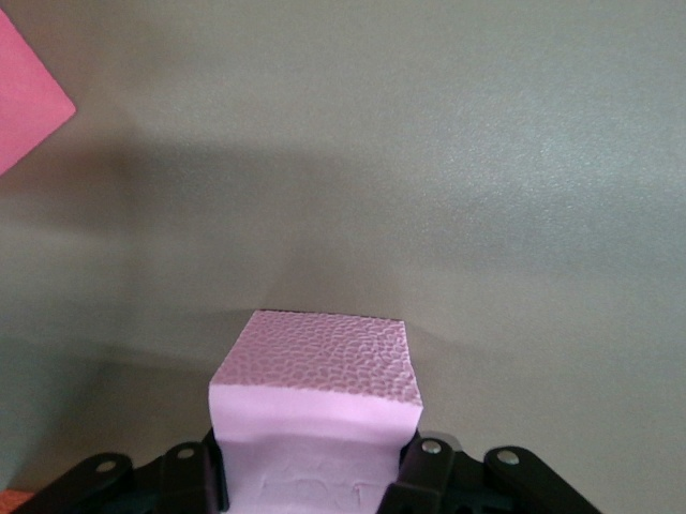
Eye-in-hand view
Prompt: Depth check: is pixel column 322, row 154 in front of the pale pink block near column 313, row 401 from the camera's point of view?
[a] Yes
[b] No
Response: b

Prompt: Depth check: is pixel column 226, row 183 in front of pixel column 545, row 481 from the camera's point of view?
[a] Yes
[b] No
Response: b

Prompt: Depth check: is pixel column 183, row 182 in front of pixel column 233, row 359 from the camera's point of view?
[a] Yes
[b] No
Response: b

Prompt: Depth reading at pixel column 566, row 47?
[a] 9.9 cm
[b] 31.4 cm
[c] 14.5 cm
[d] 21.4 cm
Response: c

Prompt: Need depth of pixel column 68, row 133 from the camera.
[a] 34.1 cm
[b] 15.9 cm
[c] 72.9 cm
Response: b

